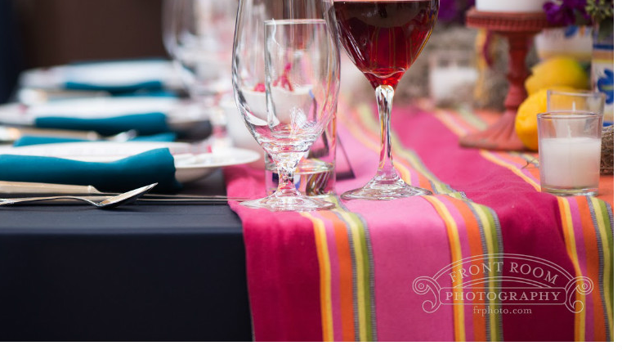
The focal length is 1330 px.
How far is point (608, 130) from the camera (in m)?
1.146
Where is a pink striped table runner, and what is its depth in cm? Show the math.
Position in the image: (431, 247)
Edges: (245, 244), (611, 250)
Size in pixels = sqrt((611 - 245)**2 + (250 - 244)**2) = 366 px
Physical size ~ 27.8 cm
Depth = focal length * physical size / size in pixels = 1330 * 27.8 / 366 = 101.0 cm
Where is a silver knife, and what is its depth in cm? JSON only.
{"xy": [60, 189], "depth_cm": 109.0}
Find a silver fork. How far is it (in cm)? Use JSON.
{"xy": [83, 199], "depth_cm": 107.5}
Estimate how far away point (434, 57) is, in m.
1.641
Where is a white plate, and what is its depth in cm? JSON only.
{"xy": [118, 151], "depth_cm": 121.6}
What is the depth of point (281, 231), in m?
0.996
